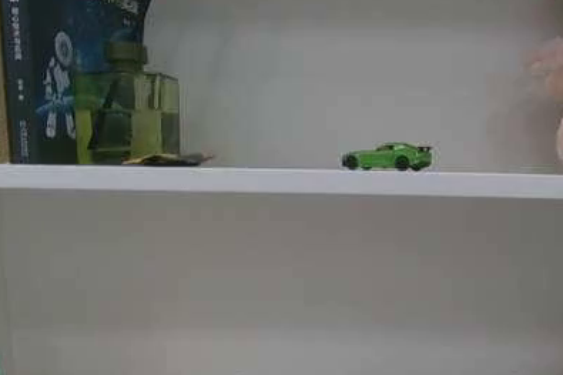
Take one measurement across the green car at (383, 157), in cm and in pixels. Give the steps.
True size ≈ 8.0 cm
Opposite edges: (342, 157), (431, 157)
Apparent size = 431 − 342 = 89 px
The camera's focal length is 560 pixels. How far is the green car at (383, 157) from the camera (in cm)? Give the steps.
Distance from the camera = focal length × true size / apparent size = 560 × 8.0 / 89 = 50.3 cm
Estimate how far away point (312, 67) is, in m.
0.66
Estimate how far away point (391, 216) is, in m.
0.69
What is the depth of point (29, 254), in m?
0.70
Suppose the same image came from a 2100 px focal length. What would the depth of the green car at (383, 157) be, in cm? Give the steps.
Distance from the camera = focal length × true size / apparent size = 2100 × 8.0 / 89 = 188.8 cm
